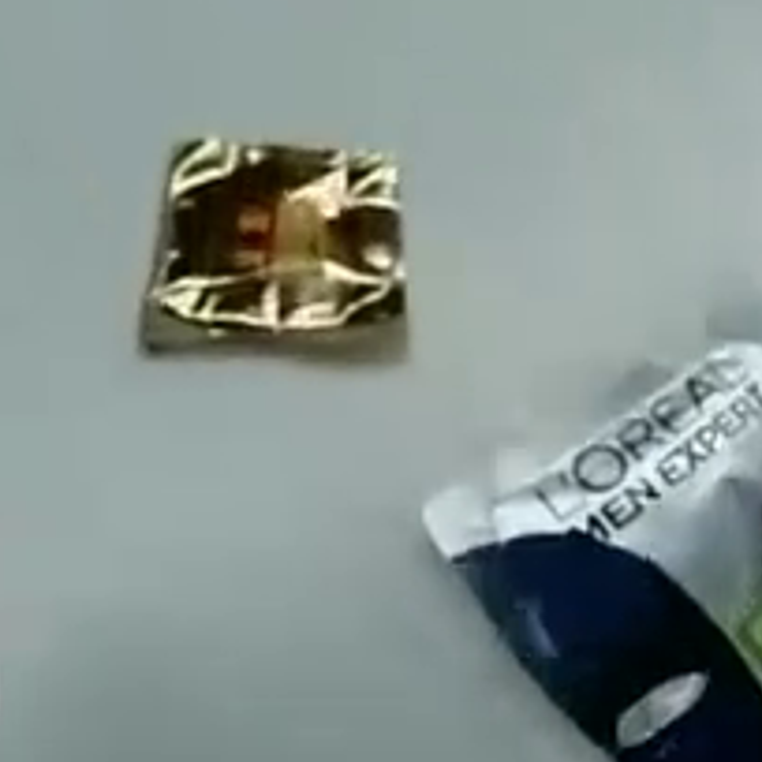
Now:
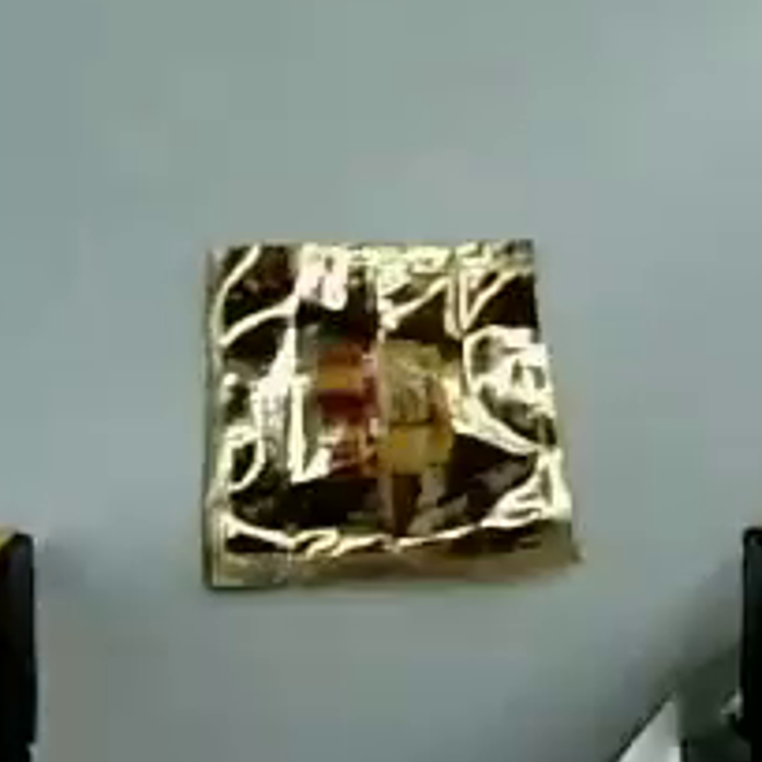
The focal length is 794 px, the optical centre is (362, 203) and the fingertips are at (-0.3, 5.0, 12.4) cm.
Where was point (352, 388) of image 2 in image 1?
[259, 227]
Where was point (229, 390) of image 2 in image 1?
[174, 226]
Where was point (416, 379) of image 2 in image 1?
[304, 224]
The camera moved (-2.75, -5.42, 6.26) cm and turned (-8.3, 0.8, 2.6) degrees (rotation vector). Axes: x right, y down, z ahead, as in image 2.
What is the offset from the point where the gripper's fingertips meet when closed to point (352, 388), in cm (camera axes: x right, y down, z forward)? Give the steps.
In image 1: (259, 227)
Lens distortion: small
With the camera's turn undone = (259, 227) rotated by (8.3, -0.8, -2.6) degrees = (246, 117)
Shift in y = 117 - 388 = -271 px
Pixels from centre = 117 - 203 = -86 px
Depth = (focal length * move down - pixels from centre * move ahead) / shift = (794 * (-5.42) - (-86) * 6.26) / (-271) = (-4303.48 - (-538.36)) / (-271) = -3765.12 / (-271) = 13.9 cm
Right of the camera = (x - centre x) * depth / focal length = (352 - 362) * 13.9 / 794 = -0.2 cm
Down from the camera = (y - centre y) * depth / focal length = (388 - 203) * 13.9 / 794 = 3.2 cm
From the fingertips = (right, down, depth) - fingertips = (-0.2, 3.2, 13.9) - (-0.3, 5.0, 12.4) = (0.1, -1.8, 1.5) cm
Would the fingertips close on that exact spot? maybe
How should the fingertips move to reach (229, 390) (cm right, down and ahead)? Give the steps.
In image 1: (174, 226)
Lens distortion: small
With the camera's turn undone = (174, 226) rotated by (8.3, -0.8, -2.6) degrees = (160, 119)
Shift in y = 119 - 390 = -271 px
Pixels from centre = 119 - 203 = -84 px
Depth = (focal length * move down - pixels from centre * move ahead) / shift = (794 * (-5.42) - (-84) * 6.26) / (-271) = (-4303.48 - (-525.84)) / (-271) = -3777.64 / (-271) = 13.9 cm
Right of the camera = (x - centre x) * depth / focal length = (229 - 362) * 13.9 / 794 = -2.3 cm
Down from the camera = (y - centre y) * depth / focal length = (390 - 203) * 13.9 / 794 = 3.3 cm
From the fingertips = (right, down, depth) - fingertips = (-2.3, 3.3, 13.9) - (-0.3, 5.0, 12.4) = (-2.0, -1.7, 1.5) cm
Would the fingertips close on that exact spot? maybe
